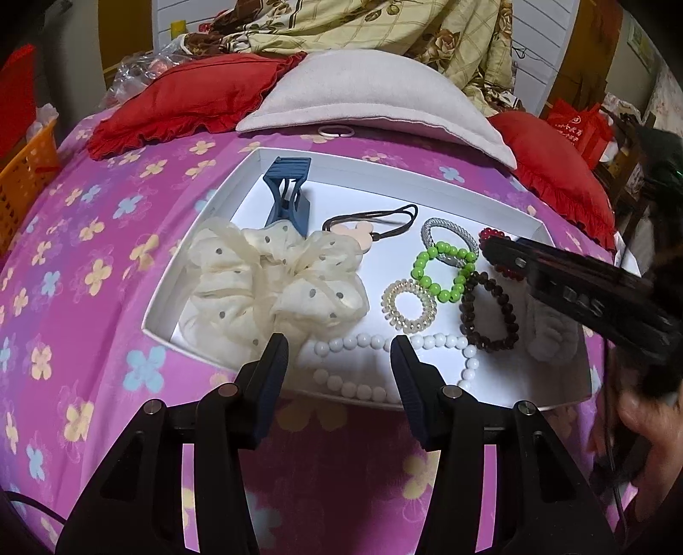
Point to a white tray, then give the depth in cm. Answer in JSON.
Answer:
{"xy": [239, 188], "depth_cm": 22.4}

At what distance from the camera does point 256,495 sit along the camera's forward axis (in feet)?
0.355

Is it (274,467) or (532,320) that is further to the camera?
(532,320)

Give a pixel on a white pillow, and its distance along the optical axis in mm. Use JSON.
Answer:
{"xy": [367, 98], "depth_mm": 292}

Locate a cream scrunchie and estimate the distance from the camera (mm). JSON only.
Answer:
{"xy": [265, 282], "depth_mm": 151}

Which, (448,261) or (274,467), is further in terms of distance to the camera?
(448,261)

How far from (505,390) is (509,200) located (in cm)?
27.9

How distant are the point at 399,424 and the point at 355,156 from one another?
29.3 centimetres

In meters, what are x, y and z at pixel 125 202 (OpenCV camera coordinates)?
(-0.248, -0.090, 0.223)

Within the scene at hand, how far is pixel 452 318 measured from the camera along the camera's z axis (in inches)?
7.41

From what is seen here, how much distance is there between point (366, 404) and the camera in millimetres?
126

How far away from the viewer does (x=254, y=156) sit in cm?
23.4

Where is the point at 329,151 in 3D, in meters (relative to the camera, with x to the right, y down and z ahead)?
(-0.010, -0.161, 0.305)

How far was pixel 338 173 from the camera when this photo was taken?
0.250 meters

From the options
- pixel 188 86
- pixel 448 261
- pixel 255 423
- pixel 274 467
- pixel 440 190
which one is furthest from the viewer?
pixel 188 86

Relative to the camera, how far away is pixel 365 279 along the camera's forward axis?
7.80 inches

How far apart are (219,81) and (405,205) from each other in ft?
1.164

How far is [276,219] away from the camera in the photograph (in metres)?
0.183

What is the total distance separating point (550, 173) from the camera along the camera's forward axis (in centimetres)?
32.9

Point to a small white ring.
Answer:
[335,131]

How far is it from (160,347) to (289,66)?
41.9 cm
